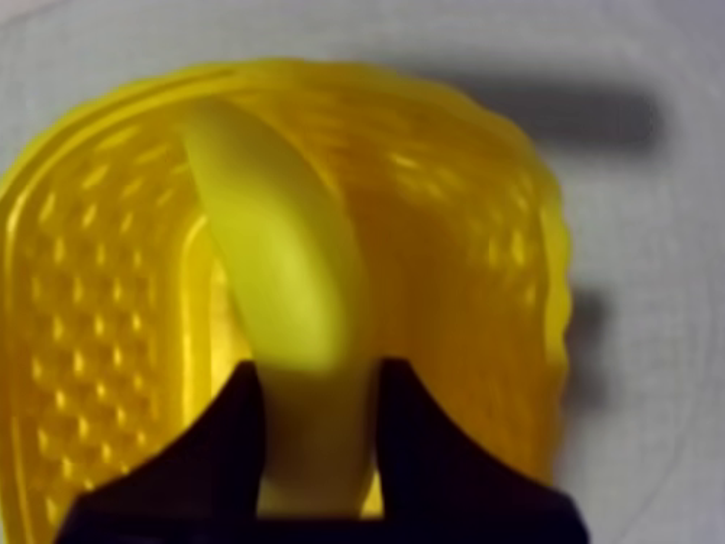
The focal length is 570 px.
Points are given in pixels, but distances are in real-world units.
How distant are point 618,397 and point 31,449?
0.241 metres

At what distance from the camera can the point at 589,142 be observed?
23.3cm

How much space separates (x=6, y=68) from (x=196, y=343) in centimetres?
21.0

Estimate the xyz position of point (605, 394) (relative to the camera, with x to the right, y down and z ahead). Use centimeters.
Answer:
(10.9, 5.5, 23.2)

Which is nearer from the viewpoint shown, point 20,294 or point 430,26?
point 20,294

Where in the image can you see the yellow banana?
(274, 246)

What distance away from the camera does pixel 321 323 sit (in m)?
0.113

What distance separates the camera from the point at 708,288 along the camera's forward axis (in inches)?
8.86

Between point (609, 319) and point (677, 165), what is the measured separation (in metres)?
0.079

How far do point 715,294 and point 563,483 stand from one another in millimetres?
113

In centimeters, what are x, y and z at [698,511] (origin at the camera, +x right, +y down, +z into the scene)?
(16.8, 11.8, 22.5)

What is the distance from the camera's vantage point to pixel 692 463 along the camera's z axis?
22.5 cm

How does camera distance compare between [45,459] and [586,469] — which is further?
[586,469]

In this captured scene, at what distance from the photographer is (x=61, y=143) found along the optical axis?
6.03 inches

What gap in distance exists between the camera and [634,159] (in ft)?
0.755

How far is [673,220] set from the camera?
22.8 centimetres

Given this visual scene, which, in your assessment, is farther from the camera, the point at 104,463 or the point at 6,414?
the point at 104,463

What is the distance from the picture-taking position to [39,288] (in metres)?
0.172
